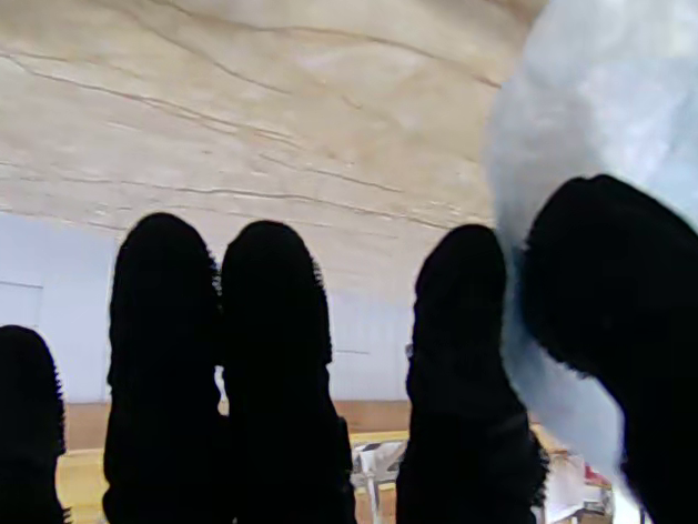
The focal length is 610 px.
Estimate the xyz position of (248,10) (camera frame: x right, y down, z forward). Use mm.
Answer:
(-24, -58, 145)

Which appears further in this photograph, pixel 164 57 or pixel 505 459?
pixel 164 57

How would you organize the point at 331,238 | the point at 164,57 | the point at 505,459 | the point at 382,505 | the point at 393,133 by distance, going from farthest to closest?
the point at 382,505 → the point at 331,238 → the point at 393,133 → the point at 164,57 → the point at 505,459

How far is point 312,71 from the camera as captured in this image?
0.17m

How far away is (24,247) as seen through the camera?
14.82 inches

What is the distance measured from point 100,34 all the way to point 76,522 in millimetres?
345

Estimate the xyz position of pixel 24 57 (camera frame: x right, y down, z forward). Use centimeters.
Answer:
(-9.2, -5.8, 16.8)

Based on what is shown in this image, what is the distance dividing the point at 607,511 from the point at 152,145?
1.03 meters

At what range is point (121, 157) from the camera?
0.25 meters

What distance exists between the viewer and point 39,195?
1.018 feet

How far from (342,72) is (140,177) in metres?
0.13

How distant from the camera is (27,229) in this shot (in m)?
0.38

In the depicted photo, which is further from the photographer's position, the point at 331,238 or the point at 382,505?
the point at 382,505

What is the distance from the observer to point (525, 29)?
15.0 cm

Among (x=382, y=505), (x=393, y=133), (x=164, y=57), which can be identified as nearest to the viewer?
(x=164, y=57)

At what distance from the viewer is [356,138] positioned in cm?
21.6

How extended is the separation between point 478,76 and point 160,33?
8.4 cm

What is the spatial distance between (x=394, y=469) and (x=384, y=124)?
50.4cm

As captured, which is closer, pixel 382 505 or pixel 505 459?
pixel 505 459

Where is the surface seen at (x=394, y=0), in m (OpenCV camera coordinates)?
(0.009, -0.057, 0.140)

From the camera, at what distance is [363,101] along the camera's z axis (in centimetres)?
18.9

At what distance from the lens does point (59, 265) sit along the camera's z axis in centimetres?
39.4

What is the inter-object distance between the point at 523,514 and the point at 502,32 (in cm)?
10.7
